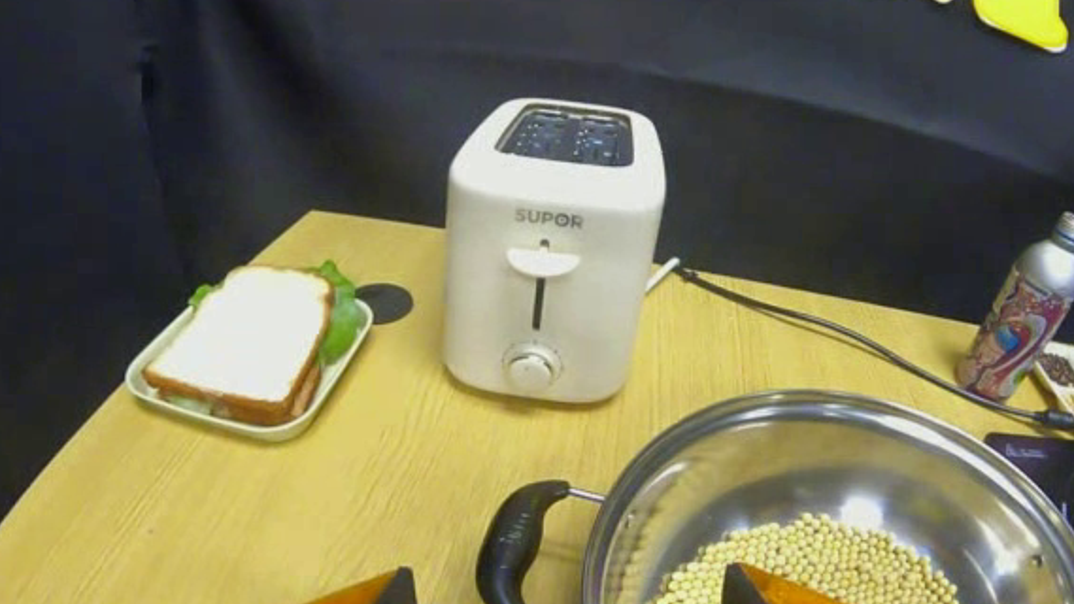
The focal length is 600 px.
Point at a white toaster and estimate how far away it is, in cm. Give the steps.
Position in the image: (561, 165)
Edge pixels: (446, 235), (651, 264)
Apparent size = √((651 - 446)² + (264 - 235)²) = 207 px
Real size ≈ 11.1 cm
Depth = focal length · real size / apparent size = 600 · 11.1 / 207 = 32.2 cm
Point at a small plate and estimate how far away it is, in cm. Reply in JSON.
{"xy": [176, 406], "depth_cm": 29.1}
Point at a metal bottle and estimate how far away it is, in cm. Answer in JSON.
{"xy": [1039, 293], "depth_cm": 38.0}
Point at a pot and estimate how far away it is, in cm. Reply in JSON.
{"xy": [780, 453], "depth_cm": 29.8}
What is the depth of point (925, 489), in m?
0.294
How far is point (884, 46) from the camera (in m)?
0.519
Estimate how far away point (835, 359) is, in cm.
47.2
